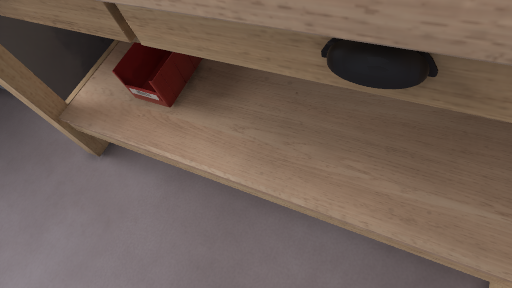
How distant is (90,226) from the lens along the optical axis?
1.168m

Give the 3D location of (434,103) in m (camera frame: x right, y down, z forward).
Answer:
(0.170, -0.039, 0.329)

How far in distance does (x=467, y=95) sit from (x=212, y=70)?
0.854 meters

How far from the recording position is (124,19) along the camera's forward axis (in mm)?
461

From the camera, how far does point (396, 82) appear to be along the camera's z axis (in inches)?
11.52

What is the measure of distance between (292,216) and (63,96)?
1.014 m

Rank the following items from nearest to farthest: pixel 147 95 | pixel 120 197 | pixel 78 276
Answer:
1. pixel 147 95
2. pixel 78 276
3. pixel 120 197

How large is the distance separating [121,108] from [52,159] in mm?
508

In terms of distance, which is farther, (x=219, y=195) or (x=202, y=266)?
(x=219, y=195)

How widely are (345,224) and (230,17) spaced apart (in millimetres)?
649

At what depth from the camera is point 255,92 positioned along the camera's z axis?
3.254ft

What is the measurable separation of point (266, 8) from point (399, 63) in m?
0.123

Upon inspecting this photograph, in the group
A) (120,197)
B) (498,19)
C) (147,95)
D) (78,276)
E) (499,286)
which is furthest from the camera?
(120,197)

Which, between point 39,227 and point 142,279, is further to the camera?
point 39,227

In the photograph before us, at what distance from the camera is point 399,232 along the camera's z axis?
72.0 centimetres

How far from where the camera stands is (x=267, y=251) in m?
1.002

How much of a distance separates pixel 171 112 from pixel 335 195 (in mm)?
534

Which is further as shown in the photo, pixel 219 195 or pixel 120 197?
pixel 120 197

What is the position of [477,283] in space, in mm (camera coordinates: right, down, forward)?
(550, 346, 855)

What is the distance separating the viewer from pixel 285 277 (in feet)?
3.136

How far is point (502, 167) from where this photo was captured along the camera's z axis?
29.22 inches

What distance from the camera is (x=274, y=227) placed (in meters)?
1.034

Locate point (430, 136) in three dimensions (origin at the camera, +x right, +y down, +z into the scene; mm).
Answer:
(411, -18, 812)
